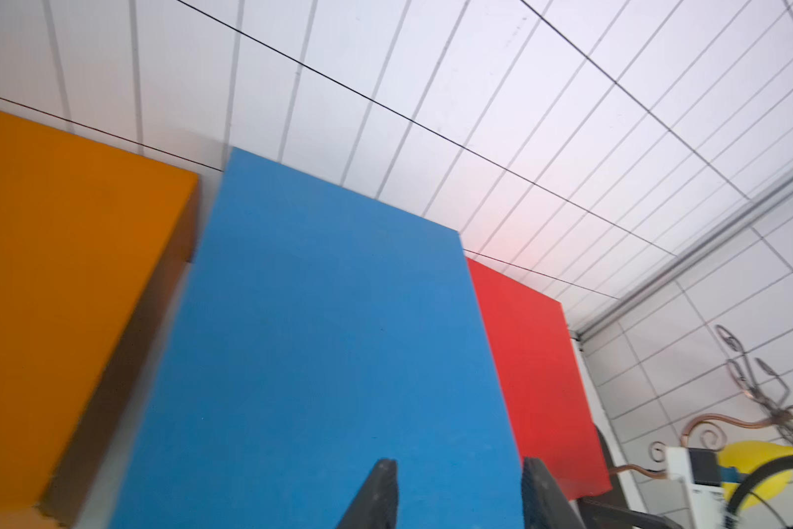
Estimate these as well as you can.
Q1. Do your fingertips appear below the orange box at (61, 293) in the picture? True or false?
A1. True.

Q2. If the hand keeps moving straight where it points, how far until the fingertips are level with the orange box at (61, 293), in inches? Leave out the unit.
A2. 7

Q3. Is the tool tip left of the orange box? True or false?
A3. False.

